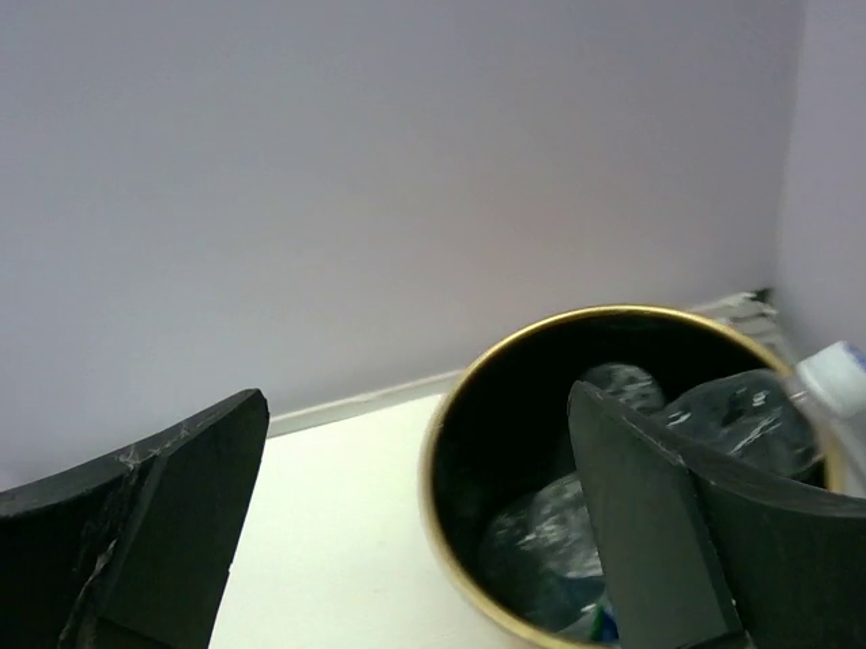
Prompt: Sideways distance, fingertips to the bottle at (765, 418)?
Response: right 17.3 centimeters

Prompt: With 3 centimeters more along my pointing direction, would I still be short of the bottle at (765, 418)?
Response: yes

